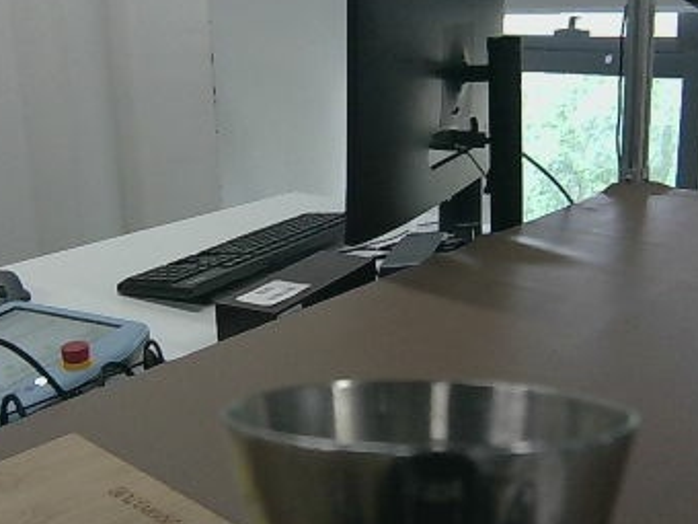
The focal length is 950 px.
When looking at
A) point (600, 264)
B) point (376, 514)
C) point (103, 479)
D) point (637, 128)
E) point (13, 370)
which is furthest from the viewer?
point (637, 128)

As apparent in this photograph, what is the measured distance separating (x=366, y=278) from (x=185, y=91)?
56.14 inches

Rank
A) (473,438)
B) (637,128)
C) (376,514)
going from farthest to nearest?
(637,128) > (473,438) > (376,514)

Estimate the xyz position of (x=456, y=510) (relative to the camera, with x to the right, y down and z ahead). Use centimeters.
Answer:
(1.6, 3.8, 14.8)

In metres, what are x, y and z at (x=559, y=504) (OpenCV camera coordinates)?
(0.034, 0.039, 0.155)

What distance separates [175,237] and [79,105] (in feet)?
3.872

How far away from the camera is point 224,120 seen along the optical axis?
95.88 inches

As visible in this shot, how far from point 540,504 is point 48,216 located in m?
2.787

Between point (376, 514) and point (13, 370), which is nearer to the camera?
point (376, 514)

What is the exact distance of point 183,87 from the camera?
8.015 feet

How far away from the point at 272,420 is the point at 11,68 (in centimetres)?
273.0

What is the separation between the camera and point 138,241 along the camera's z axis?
1529 mm

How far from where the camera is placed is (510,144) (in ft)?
3.828

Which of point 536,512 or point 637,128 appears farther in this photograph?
point 637,128

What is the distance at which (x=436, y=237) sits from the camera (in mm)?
1320

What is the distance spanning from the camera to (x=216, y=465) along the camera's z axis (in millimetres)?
619

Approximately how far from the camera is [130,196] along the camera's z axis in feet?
8.676

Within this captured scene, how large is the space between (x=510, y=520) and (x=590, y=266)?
90.0 cm

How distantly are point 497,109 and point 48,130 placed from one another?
6.096 ft

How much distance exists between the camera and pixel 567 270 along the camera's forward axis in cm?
101.3

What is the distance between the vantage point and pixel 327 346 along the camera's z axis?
2.662ft

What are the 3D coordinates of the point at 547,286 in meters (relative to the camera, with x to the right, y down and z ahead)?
(0.198, 0.025, 0.961)

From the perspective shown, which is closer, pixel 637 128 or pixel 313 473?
pixel 313 473
